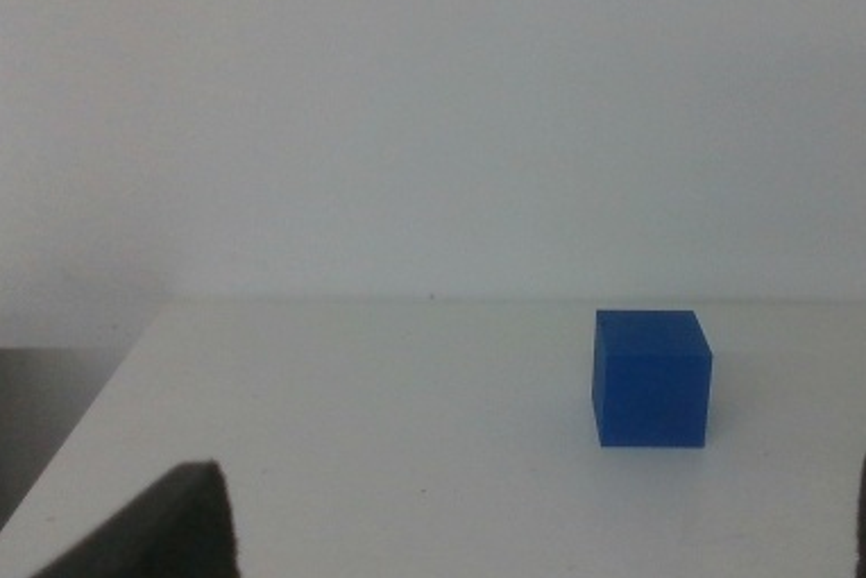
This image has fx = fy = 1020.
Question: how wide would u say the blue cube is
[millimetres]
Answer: 53

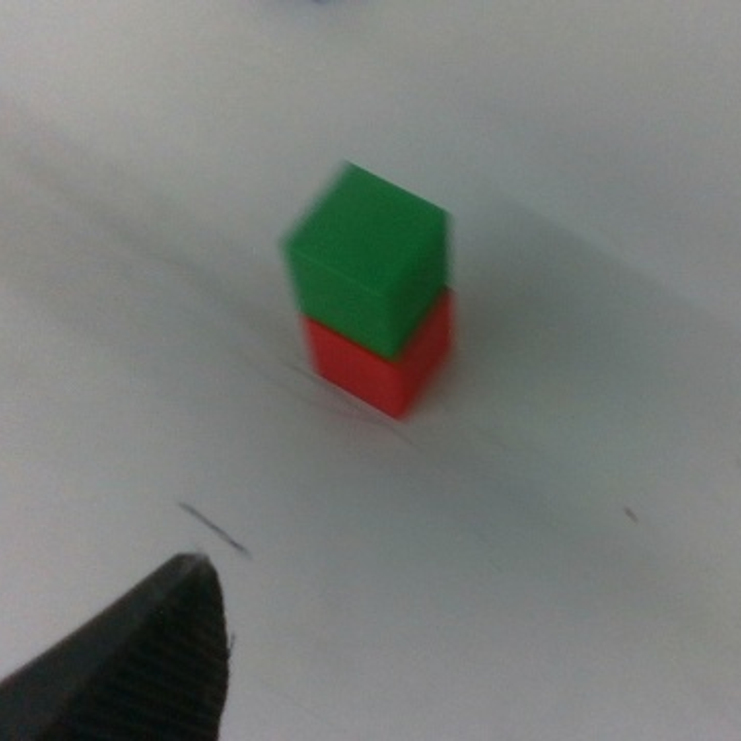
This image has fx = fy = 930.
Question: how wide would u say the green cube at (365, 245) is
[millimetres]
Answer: 68

